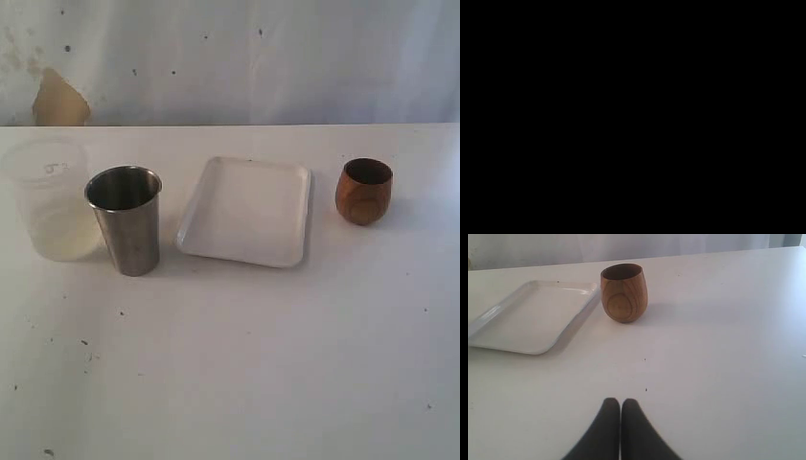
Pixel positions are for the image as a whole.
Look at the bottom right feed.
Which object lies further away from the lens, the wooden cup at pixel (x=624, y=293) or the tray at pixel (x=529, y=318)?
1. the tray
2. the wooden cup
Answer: 1. the tray
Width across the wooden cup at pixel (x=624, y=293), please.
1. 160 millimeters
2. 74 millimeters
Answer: 2. 74 millimeters
